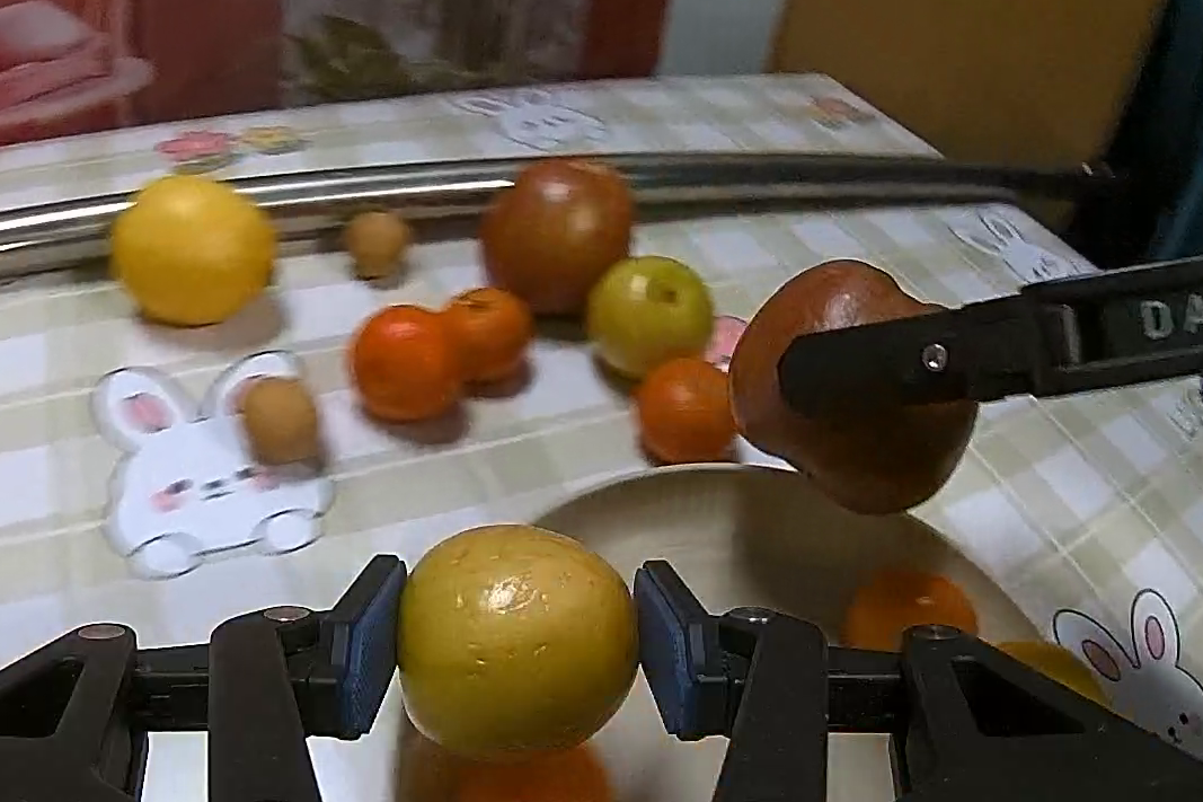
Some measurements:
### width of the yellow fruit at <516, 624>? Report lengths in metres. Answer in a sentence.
My estimate is 0.039 m.

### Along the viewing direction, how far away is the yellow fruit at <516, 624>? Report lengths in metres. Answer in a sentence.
The yellow fruit at <516, 624> sits about 0.125 m away.

